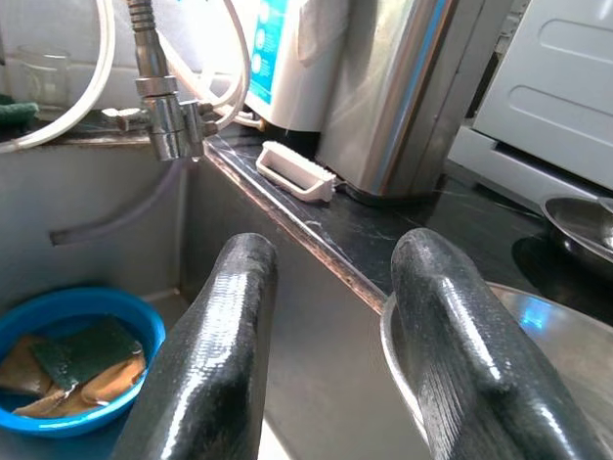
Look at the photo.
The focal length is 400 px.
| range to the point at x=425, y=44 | 30cm |
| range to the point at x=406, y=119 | 33cm |
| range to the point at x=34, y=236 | 37cm |
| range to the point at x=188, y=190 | 44cm |
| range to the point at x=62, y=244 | 39cm |
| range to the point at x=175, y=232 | 47cm |
